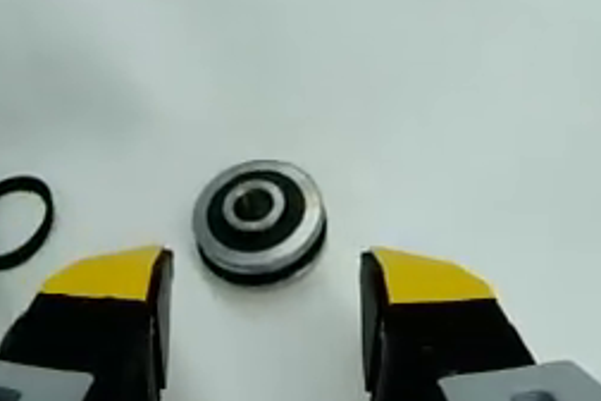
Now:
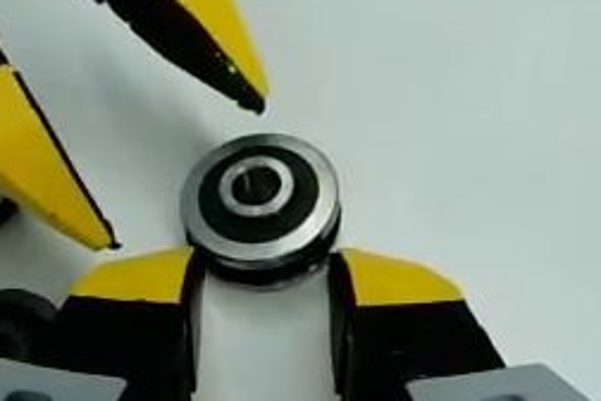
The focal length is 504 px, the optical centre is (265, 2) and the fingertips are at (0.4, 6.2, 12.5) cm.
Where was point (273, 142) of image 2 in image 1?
[268, 166]
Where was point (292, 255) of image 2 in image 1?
[286, 259]
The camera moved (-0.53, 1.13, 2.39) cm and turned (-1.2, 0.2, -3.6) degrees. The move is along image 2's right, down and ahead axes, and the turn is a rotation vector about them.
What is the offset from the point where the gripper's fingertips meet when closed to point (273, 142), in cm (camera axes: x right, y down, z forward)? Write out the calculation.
Match in image 1: (268, 166)
Lens distortion: small
Corrected for the turn = (268, 166) rotated by (1.2, -0.2, 3.6) degrees = (256, 154)
Disparity in x = 256 - 273 = -17 px
Pixels from centre = 256 - 265 = -9 px
Depth = (focal length * move right - pixels from centre * move ahead) / disparity = (504 * (-0.53) - (-9) * 2.39) / (-17) = (-267.12 - (-21.51)) / (-17) = -245.61 / (-17) = 14.4 cm
Right of the camera = (x - centre x) * depth / focal length = (273 - 265) * 14.4 / 504 = 0.2 cm
Down from the camera = (y - centre y) * depth / focal length = (142 - 2) * 14.4 / 504 = 4.0 cm
From the fingertips = (right, down, depth) - fingertips = (0.2, 4.0, 14.4) - (0.4, 6.2, 12.5) = (-0.2, -2.2, 1.9) cm
If I closed now, would that point be between the fingertips? no
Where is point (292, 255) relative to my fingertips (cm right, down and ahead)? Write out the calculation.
Match in image 1: (286, 259)
Lens distortion: too large to triangulate
Depth by eye: about 11.1 cm
Right of the camera: about 0.6 cm
Down from the camera: about 6.1 cm
From the fingertips = (right, down, depth) - fingertips = (0.6, 6.1, 11.1) - (0.4, 6.2, 12.5) = (0.2, -0.1, -1.4) cm
If I closed now, would that point be between the fingertips? yes
